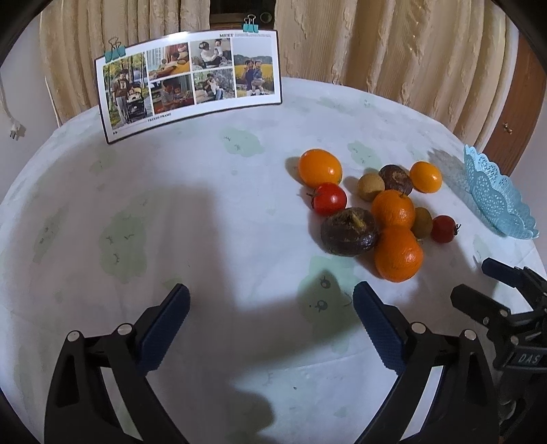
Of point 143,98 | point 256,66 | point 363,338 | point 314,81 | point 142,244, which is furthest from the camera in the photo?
point 314,81

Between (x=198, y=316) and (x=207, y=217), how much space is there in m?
0.07

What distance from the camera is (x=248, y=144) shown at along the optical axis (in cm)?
22.6

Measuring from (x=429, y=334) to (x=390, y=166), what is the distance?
182 mm

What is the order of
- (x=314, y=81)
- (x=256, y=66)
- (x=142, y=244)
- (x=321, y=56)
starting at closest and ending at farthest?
(x=142, y=244), (x=256, y=66), (x=314, y=81), (x=321, y=56)

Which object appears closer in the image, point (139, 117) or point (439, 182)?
point (439, 182)

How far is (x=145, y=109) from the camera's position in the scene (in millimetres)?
228

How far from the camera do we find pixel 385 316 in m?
0.07

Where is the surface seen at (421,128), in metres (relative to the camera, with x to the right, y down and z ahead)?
(0.357, -0.231, 0.367)

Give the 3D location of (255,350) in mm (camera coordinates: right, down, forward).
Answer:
(-9, 69, 101)

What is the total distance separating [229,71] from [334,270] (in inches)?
12.24

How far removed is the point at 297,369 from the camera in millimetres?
96

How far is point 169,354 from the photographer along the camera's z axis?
0.09 metres

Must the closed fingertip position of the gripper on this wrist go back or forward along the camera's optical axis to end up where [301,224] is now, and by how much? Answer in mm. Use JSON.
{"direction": "forward", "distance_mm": 28}

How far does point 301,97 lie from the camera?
353mm

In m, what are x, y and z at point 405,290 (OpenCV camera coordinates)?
(0.100, 0.049, 0.128)

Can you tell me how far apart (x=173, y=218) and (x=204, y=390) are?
12.4 cm

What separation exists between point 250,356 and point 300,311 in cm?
3.9

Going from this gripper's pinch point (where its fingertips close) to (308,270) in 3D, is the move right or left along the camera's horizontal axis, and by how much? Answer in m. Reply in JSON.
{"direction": "right", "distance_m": 0.024}

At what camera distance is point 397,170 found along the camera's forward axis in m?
0.18

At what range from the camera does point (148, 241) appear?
137 millimetres

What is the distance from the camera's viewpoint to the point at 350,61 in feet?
1.73

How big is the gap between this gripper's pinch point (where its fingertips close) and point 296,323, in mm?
32

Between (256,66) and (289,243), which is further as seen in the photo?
(256,66)

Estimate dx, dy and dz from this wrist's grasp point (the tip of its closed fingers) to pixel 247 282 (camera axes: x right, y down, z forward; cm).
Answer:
(-1.5, 0.1, -0.4)

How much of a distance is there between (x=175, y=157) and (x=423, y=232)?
257 mm

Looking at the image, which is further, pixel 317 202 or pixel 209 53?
pixel 209 53
